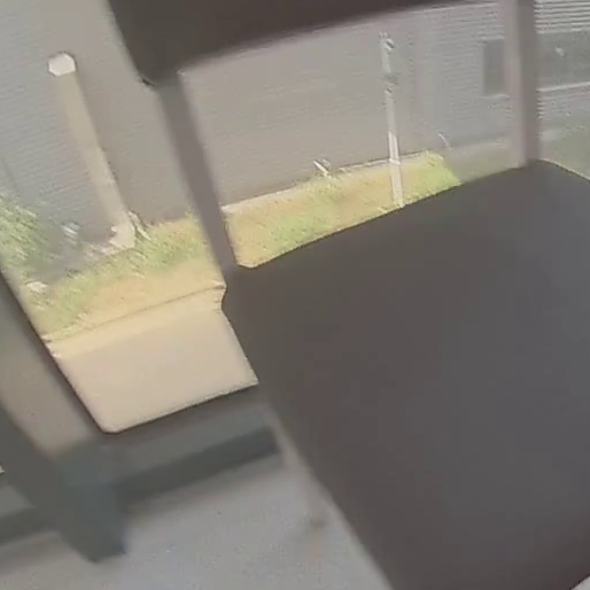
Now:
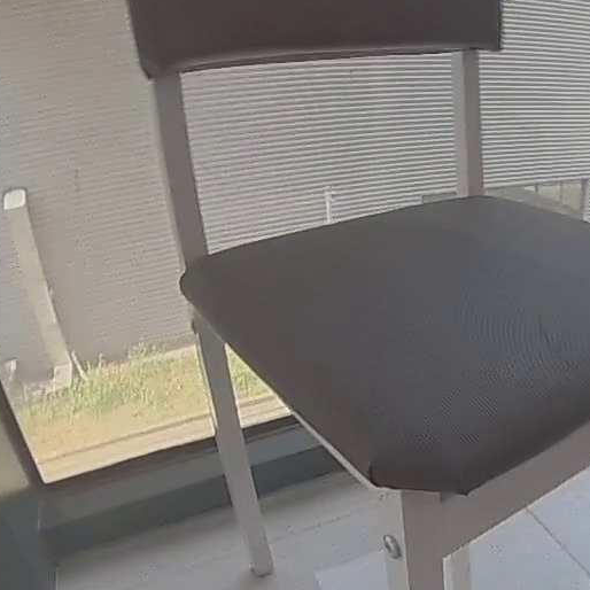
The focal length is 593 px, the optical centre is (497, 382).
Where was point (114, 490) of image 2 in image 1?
[182, 436]
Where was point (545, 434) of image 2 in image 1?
[581, 571]
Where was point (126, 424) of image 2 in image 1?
[179, 374]
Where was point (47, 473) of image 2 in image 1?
[109, 422]
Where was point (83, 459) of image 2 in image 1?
[145, 398]
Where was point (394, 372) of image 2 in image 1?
[432, 491]
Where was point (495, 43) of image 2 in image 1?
out of view
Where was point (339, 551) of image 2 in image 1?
hidden
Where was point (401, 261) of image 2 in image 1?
[445, 293]
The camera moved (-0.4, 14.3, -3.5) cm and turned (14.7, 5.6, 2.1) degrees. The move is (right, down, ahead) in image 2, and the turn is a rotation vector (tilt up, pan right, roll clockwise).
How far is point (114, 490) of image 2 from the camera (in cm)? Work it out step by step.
Same point in image 1: (182, 436)
Lens distortion: too large to triangulate
Depth ≈ 73.3 cm
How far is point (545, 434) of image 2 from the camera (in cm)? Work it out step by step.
Same point in image 1: (581, 571)
Lens distortion: small
Corrected for the turn = (581, 571) rotated by (-14.7, -5.6, -2.1) degrees = (540, 752)
Shift in y = 752 - 434 = 318 px
Pixels from centre = 752 - 382 = 370 px
Depth = (focal length * move down - pixels from centre * move ahead) / shift = (593 * 14.3 - 370 * (-3.5)) / 318 = (8479.9 - (-1295)) / 318 = 9774.9 / 318 = 30.7 cm
